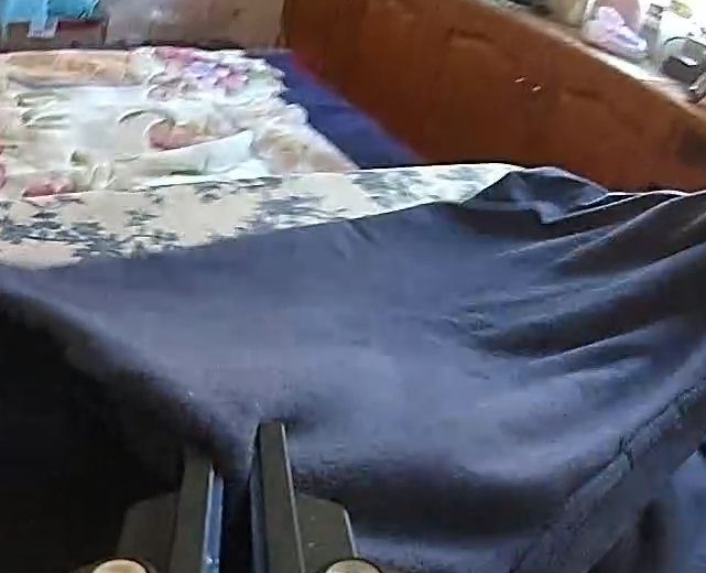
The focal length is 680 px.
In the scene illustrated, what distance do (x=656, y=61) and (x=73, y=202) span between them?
5.170ft

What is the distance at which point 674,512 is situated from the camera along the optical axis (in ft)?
0.968

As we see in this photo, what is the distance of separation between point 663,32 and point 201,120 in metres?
1.205

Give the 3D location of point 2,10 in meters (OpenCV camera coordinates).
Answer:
(-0.986, -0.805, 1.643)

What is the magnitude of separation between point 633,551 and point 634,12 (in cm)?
164.2

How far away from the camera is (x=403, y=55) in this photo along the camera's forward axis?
6.294 ft

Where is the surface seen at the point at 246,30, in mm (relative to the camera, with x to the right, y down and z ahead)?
(-358, -906, 2251)

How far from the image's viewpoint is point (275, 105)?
4.372ft

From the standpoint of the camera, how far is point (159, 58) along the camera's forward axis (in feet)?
4.493

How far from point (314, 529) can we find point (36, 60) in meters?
1.379

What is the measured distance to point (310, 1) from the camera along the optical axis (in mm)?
2193

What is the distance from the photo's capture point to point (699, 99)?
52.73 inches

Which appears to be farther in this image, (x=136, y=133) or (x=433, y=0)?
(x=433, y=0)

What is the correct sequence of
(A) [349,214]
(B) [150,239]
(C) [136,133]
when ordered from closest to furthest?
(B) [150,239] → (A) [349,214] → (C) [136,133]

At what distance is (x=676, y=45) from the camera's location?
151.7cm

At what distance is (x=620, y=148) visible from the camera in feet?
4.688

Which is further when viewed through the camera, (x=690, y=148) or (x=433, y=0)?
(x=433, y=0)

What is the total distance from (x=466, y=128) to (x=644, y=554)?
5.329ft

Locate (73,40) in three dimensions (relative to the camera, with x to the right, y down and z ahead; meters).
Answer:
(-0.755, -0.686, 1.663)

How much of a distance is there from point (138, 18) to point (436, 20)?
0.949 m

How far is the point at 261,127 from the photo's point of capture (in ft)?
4.021

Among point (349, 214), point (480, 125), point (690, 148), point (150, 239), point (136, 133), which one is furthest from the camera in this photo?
point (480, 125)
